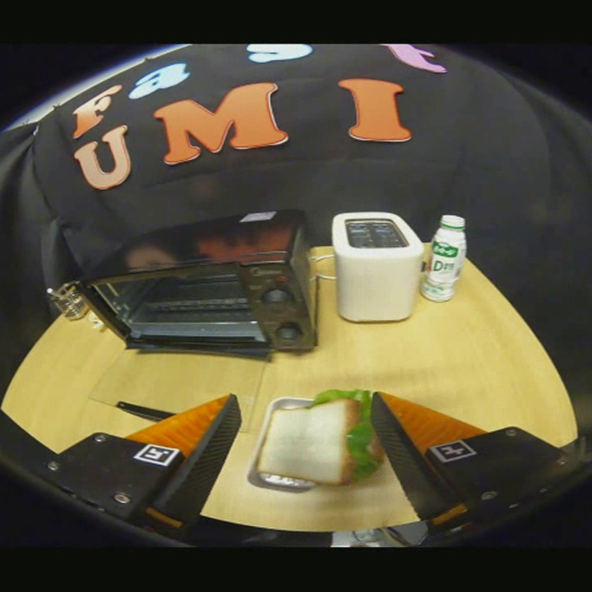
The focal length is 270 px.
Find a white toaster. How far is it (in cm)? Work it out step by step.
Position in the image: (376, 267)
Edge pixels: (335, 267), (423, 267)
Span in the image = 423 − 335 = 88 px
Real span ≈ 12.1 cm
Distance from the camera = focal length × real span / span in the image = 270 × 12.1 / 88 = 37.1 cm
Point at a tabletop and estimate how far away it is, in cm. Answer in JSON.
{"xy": [463, 362], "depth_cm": 33.7}
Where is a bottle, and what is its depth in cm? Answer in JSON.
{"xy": [445, 259], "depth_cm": 38.4}
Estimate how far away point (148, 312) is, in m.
0.470
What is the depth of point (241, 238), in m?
0.347
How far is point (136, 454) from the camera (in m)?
0.070
